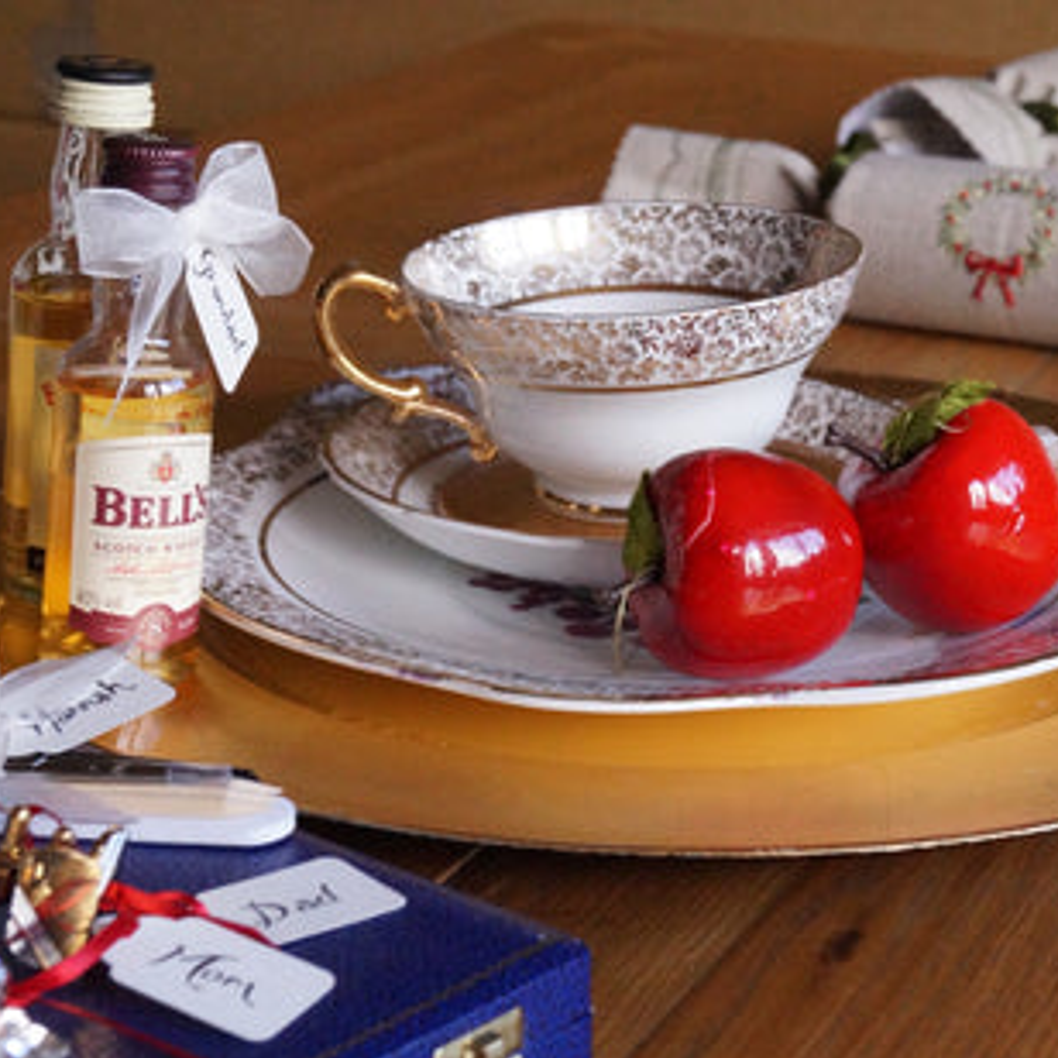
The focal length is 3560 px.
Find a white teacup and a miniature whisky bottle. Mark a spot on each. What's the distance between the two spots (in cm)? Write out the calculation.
White teacup: pixel (613, 334), depth ~ 79.2 cm
Miniature whisky bottle: pixel (56, 304), depth ~ 78.1 cm
Offset across the image ~ 12.2 cm
Depth offset = 79.2 - 78.1 = 1.1 cm
Straight-line distance = sqrt(offset across the image**2 + depth offset**2) = sqrt(12.2**2 + 1.1**2) = 12.2 cm
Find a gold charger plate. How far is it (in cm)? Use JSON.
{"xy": [822, 767], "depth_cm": 72.9}
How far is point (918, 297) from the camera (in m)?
1.12
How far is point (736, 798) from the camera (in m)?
0.71
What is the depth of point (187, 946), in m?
0.63
